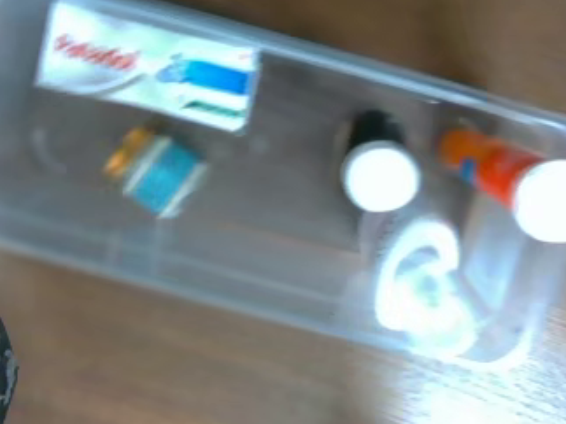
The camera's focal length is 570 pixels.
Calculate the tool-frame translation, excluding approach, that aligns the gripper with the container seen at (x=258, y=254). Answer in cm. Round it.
2 cm left / 16 cm down
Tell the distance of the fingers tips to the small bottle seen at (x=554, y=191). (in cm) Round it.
17 cm
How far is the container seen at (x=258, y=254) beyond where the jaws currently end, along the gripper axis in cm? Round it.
24 cm
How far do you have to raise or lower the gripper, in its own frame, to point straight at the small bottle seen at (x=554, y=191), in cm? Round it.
4 cm down
